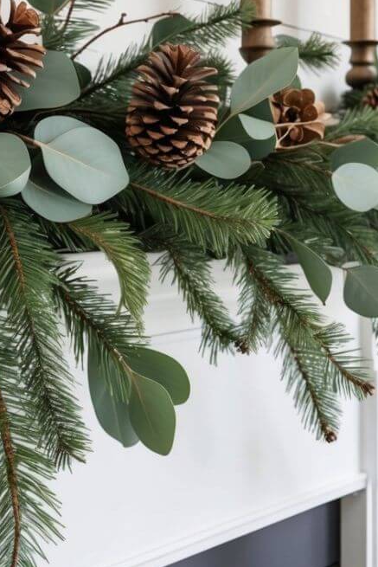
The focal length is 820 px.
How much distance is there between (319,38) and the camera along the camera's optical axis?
957 mm

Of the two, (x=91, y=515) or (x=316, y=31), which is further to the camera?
(x=316, y=31)

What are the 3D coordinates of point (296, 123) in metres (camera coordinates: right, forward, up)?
(0.09, 0.71, 0.14)

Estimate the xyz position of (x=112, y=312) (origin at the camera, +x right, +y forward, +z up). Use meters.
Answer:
(-0.06, 0.67, -0.02)

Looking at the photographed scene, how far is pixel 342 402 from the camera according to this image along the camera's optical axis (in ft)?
3.40

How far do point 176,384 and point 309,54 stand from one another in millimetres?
529

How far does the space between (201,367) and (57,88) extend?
1.18 ft

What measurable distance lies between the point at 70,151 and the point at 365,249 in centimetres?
34

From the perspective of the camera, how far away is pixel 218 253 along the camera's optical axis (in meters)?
0.65

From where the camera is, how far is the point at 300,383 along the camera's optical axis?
2.43ft

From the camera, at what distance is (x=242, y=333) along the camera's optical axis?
73cm

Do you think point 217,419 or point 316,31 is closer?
point 217,419

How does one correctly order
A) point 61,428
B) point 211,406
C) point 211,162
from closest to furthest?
point 61,428 < point 211,162 < point 211,406

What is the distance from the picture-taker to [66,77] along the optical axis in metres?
0.59

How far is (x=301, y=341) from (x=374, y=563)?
20.8 inches

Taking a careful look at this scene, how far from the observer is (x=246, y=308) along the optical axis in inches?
30.2

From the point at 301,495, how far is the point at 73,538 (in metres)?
0.34

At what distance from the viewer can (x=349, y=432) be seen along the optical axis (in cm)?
105

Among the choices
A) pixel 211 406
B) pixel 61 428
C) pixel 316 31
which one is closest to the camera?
pixel 61 428

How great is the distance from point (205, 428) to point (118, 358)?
14.3 inches

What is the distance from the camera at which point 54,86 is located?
0.59 metres

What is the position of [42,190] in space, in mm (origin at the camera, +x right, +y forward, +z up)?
(-100, 555, 63)

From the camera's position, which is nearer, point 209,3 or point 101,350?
point 101,350
